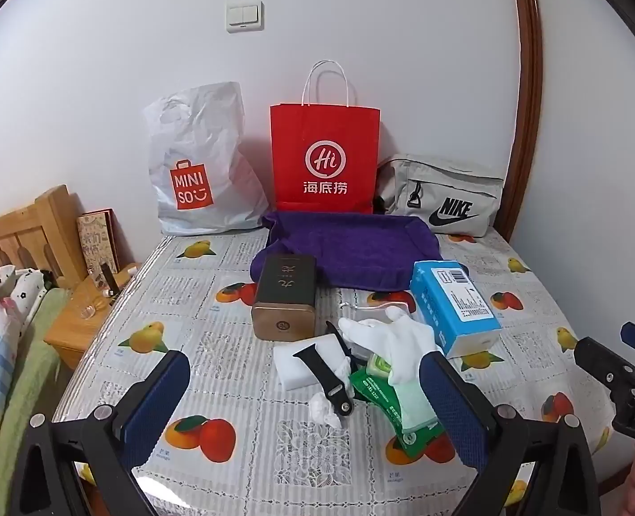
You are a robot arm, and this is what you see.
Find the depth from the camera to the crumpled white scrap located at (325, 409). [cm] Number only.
27.1
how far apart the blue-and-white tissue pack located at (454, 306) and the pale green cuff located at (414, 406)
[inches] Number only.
6.2
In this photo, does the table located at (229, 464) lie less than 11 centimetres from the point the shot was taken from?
no
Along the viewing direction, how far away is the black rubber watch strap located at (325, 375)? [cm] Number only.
28.7
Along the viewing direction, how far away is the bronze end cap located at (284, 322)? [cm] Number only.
34.1
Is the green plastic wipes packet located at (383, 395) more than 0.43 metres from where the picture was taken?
no
